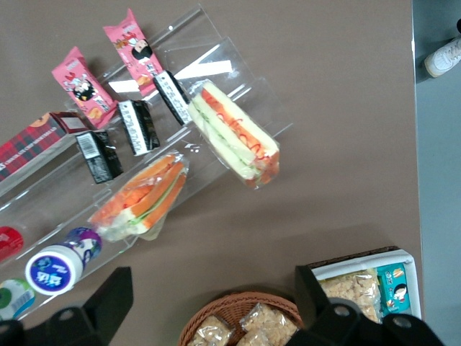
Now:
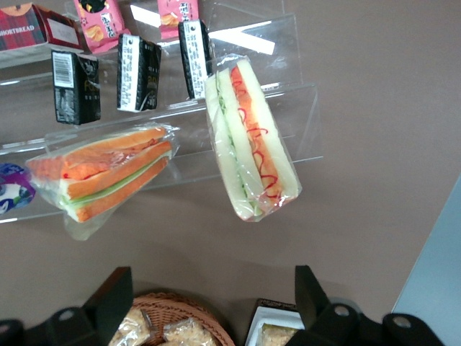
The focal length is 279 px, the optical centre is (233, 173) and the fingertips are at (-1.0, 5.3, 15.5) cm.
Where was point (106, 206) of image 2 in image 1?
[158, 215]
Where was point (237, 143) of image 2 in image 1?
[225, 135]
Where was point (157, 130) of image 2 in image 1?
[169, 157]
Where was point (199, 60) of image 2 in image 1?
[177, 96]
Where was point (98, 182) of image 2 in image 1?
[147, 202]
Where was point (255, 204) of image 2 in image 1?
[253, 166]
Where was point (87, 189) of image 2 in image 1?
[142, 207]
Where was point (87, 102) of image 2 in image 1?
[111, 161]
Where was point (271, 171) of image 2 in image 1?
[254, 141]
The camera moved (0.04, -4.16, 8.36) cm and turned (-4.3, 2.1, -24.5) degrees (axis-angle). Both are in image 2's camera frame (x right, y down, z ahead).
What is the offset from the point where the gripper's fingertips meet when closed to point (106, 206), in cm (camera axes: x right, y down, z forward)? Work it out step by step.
In image 1: (158, 215)
Lens distortion: small
With the camera's turn undone = (158, 215) rotated by (4.3, -2.1, 24.5) degrees = (141, 158)
Parallax in y = 158 − 206 = -48 px
Pixels from centre = 158 − 173 = -15 px
Depth = (focal length × move down − pixels from centre × move ahead) / parallax = (279 × (-4.16) − (-15) × 8.36) / (-48) = (-1160.64 − (-125.4)) / (-48) = -1035.24 / (-48) = 21.6 cm
Right of the camera = (x − centre x) × depth / focal length = (106 − 233) × 21.6 / 279 = -9.8 cm
Down from the camera = (y − centre y) × depth / focal length = (206 − 173) × 21.6 / 279 = 2.6 cm
Offset = (right, down, depth) − fingertips = (-9.8, 2.6, 21.6) − (-1.0, 5.3, 15.5) = (-8.8, -2.7, 6.1) cm
Between the fingers? no
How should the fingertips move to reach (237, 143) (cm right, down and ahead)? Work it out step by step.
In image 1: (225, 135)
Lens distortion: small
With the camera's turn undone = (225, 135) rotated by (4.3, -2.1, 24.5) degrees = (236, 112)
Parallax in y = 112 − 143 = -31 px
Pixels from centre = 112 − 173 = -61 px
Depth = (focal length × move down − pixels from centre × move ahead) / parallax = (279 × (-4.16) − (-61) × 8.36) / (-31) = (-1160.64 − (-509.96)) / (-31) = -650.68 / (-31) = 21.0 cm
Right of the camera = (x − centre x) × depth / focal length = (237 − 233) × 21.0 / 279 = 0.3 cm
Down from the camera = (y − centre y) × depth / focal length = (143 − 173) × 21.0 / 279 = -2.3 cm
Offset = (right, down, depth) − fingertips = (0.3, -2.3, 21.0) − (-1.0, 5.3, 15.5) = (1.3, -7.6, 5.5) cm
Between the fingers? no
